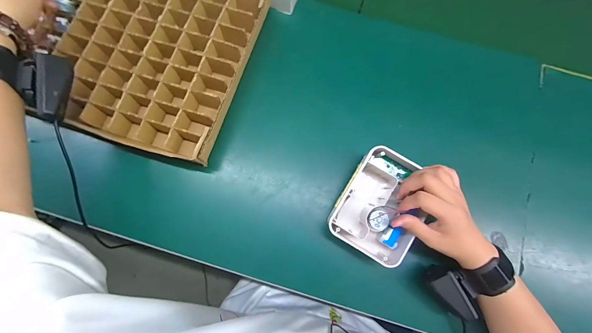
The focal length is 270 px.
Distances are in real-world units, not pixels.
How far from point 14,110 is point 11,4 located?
0.369 feet

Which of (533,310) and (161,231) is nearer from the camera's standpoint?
(533,310)

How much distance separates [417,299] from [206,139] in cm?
35.4

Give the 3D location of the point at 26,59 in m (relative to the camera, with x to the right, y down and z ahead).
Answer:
(-0.291, -0.116, 0.292)

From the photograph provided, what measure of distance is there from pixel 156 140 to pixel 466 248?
0.421 metres

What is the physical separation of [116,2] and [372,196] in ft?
1.529

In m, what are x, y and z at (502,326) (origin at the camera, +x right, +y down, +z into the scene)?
(0.245, 0.189, 0.320)

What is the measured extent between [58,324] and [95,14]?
42.3cm

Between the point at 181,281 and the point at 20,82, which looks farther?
the point at 181,281

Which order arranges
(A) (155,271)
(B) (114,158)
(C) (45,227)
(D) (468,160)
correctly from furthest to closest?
(A) (155,271), (D) (468,160), (B) (114,158), (C) (45,227)

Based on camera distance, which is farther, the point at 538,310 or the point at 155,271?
the point at 155,271

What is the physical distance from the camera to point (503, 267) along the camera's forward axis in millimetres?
303

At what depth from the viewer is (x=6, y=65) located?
0.269m

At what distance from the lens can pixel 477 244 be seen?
0.308 meters

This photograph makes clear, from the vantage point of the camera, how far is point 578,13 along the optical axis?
0.616 meters

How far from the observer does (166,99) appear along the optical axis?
39.4cm

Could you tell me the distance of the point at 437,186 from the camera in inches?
12.08

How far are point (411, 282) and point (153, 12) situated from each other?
0.546 meters

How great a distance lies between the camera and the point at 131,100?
1.216 feet

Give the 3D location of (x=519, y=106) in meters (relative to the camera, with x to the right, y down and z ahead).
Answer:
(0.407, -0.109, 0.493)

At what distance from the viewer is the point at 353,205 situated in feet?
1.207

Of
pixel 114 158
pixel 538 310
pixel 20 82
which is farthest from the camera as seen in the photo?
pixel 114 158

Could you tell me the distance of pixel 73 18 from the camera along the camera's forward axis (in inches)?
15.04
